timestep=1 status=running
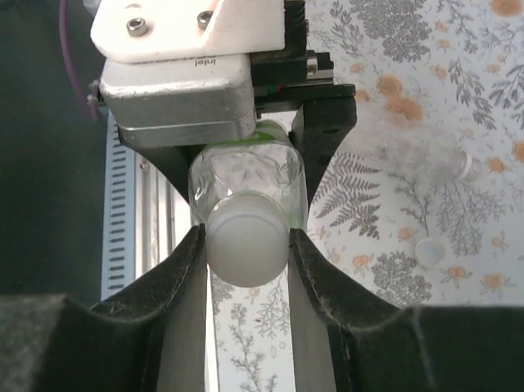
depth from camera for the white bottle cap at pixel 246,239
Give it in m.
0.143
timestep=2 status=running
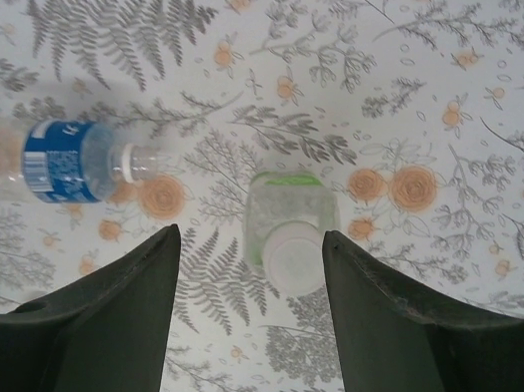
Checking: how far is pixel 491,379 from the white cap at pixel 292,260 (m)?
0.132
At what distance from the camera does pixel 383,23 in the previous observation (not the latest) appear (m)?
0.537
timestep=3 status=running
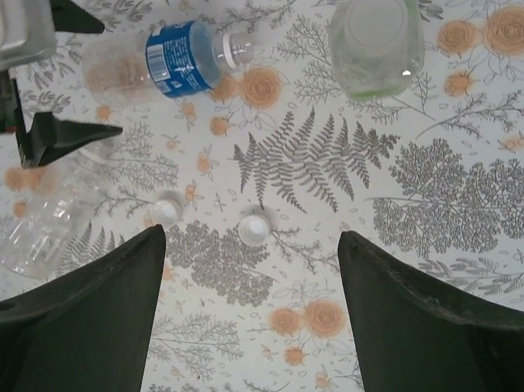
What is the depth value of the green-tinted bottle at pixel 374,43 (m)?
0.200
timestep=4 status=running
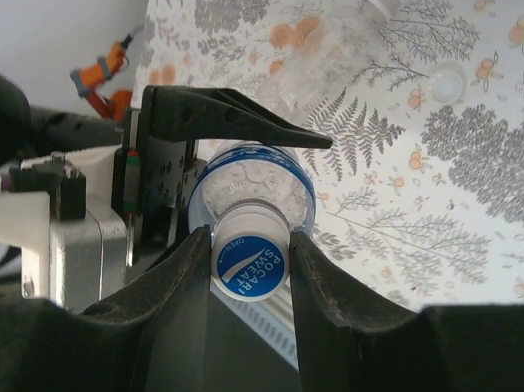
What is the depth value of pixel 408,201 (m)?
0.389
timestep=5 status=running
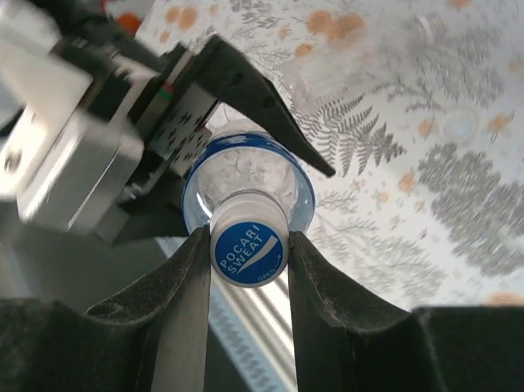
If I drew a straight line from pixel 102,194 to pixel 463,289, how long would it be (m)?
0.338
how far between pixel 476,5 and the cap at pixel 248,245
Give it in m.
0.383
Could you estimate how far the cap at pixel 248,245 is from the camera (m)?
0.138
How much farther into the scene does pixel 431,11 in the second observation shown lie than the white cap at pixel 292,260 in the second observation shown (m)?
0.129
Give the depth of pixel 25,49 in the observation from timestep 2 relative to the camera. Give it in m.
0.323
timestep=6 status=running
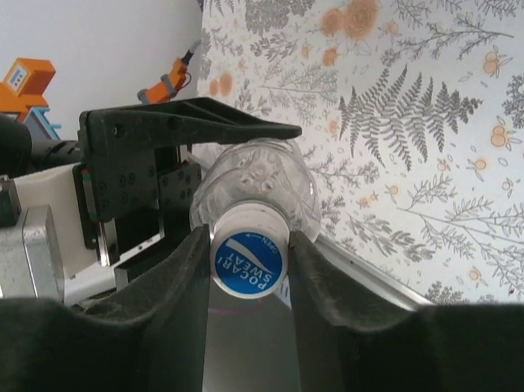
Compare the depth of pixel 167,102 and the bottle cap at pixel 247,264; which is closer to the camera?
bottle cap at pixel 247,264
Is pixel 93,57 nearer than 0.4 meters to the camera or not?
no
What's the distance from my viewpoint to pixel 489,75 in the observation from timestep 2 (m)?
0.318
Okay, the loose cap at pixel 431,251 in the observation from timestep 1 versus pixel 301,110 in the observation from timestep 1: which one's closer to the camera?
pixel 301,110 in the observation from timestep 1
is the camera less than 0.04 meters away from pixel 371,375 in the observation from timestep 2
no
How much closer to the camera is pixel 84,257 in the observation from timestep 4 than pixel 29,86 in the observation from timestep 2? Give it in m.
0.197
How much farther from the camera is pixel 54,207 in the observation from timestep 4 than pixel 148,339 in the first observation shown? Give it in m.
0.064
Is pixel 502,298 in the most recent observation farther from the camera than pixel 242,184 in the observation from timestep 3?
no
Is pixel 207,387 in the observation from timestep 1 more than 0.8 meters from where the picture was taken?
no
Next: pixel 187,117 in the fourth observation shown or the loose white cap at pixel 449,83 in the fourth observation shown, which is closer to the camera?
pixel 187,117 in the fourth observation shown
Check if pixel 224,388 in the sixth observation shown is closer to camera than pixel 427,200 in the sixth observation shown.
no
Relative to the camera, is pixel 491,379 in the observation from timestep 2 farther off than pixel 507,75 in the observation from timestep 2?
no
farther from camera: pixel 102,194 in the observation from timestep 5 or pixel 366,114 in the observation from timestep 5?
pixel 366,114 in the observation from timestep 5
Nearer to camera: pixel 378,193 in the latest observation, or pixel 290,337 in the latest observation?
pixel 378,193 in the latest observation
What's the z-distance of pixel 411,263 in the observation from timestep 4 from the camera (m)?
0.391
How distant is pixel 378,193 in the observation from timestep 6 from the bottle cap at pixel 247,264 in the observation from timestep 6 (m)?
0.306
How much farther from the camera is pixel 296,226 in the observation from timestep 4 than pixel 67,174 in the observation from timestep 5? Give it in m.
0.062
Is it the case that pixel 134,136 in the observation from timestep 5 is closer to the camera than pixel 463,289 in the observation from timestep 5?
yes
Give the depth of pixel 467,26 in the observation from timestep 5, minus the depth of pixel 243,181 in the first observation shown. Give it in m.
0.213
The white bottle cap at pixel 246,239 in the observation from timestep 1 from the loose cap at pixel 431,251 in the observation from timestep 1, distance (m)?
0.331
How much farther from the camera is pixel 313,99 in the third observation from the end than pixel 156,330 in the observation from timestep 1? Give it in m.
0.385
